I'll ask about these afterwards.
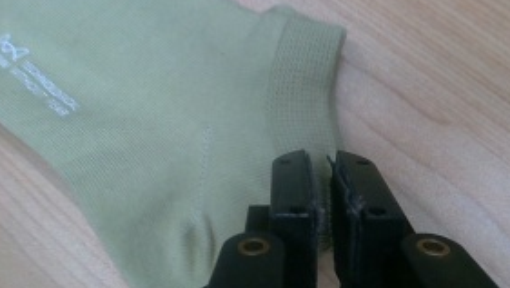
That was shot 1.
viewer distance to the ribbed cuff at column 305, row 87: 12.3 cm
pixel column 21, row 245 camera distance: 12.9 cm
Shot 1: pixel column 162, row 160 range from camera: 12.6 cm
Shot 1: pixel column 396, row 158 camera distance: 12.6 cm
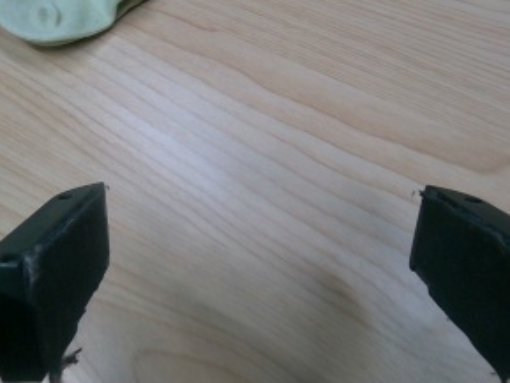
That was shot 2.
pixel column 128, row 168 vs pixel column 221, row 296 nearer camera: pixel column 221, row 296
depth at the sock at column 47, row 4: 17.0 cm
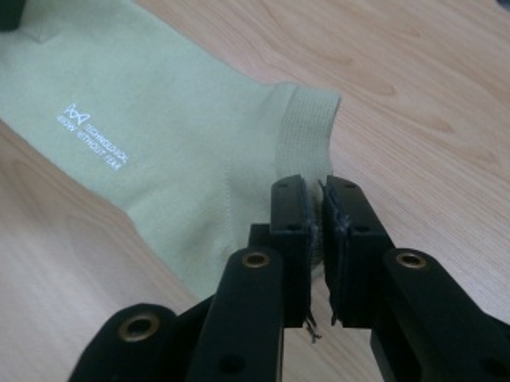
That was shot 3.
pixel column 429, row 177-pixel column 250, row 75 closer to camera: pixel column 429, row 177
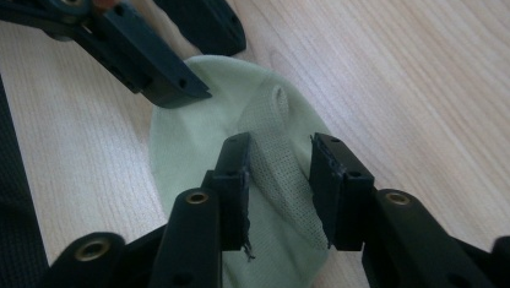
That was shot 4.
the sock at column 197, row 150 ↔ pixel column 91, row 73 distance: 7.5 cm
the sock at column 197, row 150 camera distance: 10.1 cm
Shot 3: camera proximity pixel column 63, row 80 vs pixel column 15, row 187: pixel column 63, row 80
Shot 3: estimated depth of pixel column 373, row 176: 23.0 cm
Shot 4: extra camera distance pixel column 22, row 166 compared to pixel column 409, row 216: 5.6 cm
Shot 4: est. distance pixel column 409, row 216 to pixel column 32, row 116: 15.5 cm
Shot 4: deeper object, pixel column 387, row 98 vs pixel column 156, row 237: pixel column 387, row 98
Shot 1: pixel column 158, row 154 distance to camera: 12.6 cm
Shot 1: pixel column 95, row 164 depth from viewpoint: 12.5 cm
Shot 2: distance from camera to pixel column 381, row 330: 12.1 cm
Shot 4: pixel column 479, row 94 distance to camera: 12.9 cm
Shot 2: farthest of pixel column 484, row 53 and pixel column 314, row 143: pixel column 484, row 53
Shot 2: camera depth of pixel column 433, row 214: 8.9 cm
